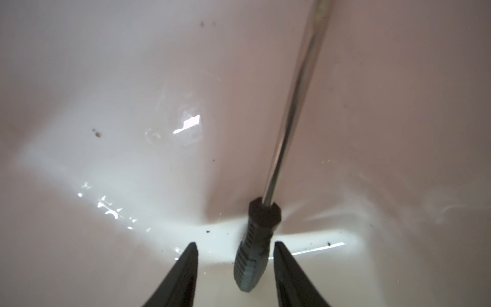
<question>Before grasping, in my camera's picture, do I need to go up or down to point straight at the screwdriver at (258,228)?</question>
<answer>up</answer>
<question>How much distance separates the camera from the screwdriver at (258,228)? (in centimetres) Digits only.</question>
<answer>9.0</answer>
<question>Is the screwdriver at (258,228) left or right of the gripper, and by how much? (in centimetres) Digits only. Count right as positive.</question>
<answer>0.9</answer>
